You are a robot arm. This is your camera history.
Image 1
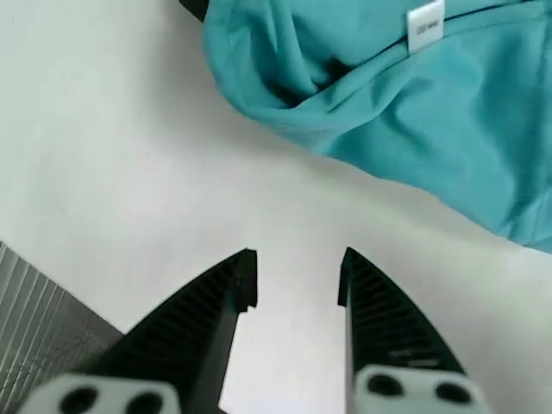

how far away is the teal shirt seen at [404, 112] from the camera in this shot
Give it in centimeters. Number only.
14.1
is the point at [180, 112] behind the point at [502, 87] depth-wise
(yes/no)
yes
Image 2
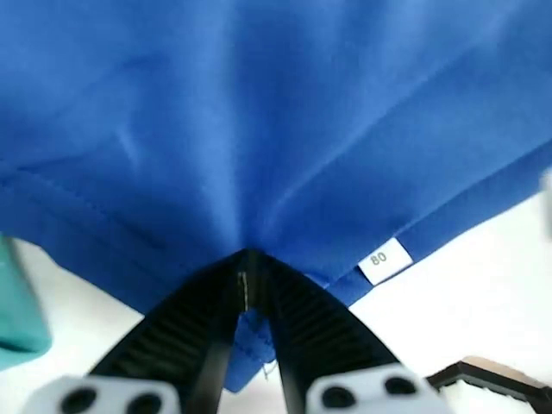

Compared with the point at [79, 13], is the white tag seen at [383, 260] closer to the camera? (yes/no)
no
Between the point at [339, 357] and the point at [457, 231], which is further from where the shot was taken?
point at [457, 231]
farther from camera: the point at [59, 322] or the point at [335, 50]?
point at [59, 322]
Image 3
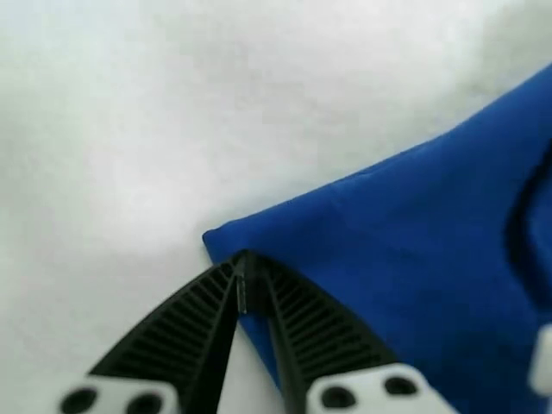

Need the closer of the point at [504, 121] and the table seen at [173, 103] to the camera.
point at [504, 121]
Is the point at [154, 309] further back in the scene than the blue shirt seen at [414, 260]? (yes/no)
no
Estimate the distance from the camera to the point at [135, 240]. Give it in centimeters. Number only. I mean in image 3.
14.5
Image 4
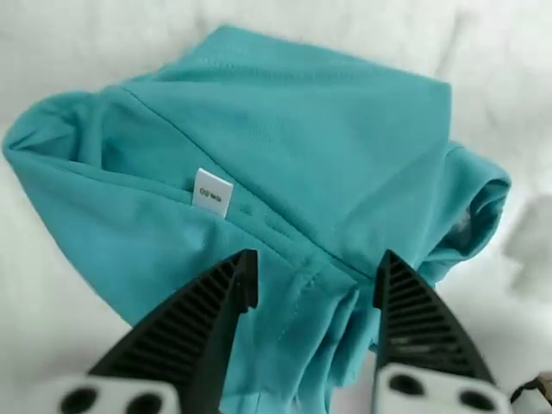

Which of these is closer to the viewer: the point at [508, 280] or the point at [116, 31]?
point at [116, 31]
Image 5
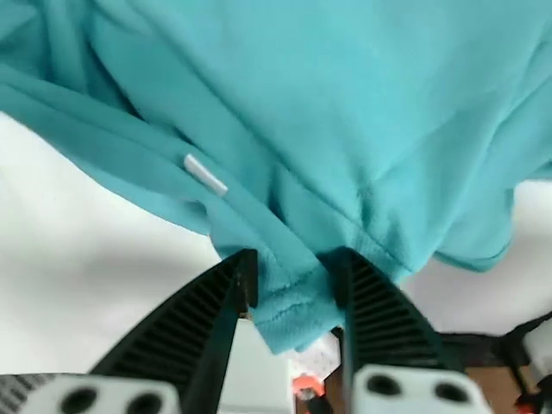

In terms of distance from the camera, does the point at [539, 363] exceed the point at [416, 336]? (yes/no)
yes
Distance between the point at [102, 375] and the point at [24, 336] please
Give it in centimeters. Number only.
24.4
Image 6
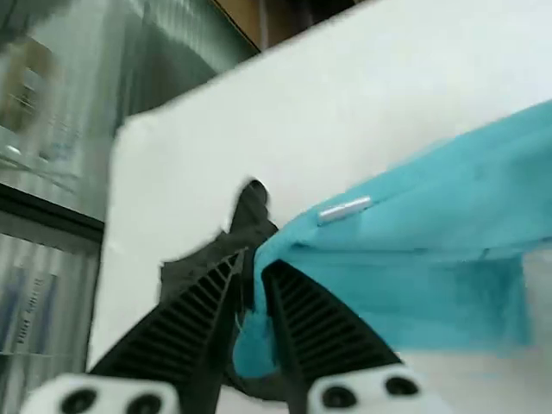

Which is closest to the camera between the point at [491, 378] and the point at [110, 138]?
point at [491, 378]
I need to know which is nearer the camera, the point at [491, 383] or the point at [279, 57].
point at [491, 383]
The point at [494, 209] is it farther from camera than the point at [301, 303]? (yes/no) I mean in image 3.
yes
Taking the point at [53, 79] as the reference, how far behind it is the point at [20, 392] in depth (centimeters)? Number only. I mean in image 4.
6.6
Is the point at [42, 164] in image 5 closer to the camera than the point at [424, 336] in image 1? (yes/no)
no
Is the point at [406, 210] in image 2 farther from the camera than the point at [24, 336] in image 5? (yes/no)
no
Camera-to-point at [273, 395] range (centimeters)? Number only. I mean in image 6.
36.3
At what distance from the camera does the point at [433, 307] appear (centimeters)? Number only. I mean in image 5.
24.1
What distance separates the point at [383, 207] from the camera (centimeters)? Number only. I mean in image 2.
12.1
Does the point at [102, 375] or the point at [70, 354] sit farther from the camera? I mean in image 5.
point at [70, 354]
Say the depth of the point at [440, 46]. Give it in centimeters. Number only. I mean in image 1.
13.5
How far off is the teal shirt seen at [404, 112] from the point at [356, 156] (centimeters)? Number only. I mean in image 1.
2.5
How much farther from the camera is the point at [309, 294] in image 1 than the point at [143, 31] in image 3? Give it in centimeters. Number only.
6.5
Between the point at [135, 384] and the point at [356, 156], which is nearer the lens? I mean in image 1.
point at [135, 384]
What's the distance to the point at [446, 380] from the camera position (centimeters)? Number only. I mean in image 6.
30.9
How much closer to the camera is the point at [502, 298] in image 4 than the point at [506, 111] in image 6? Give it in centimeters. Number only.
13.4
